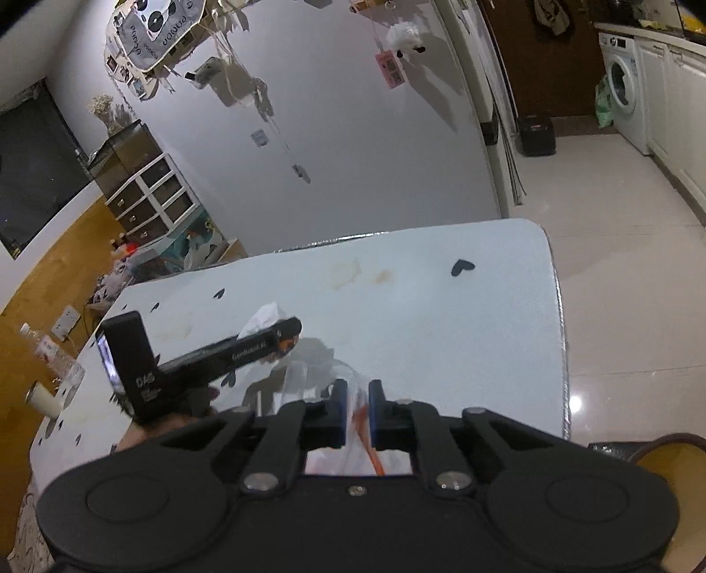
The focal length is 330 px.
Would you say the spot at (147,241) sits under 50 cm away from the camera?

no

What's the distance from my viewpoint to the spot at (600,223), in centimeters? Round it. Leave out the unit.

125

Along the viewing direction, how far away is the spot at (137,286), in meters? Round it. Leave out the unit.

0.86

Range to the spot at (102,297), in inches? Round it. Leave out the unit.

43

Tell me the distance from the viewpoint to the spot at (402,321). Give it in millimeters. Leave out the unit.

336

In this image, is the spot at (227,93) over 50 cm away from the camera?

yes

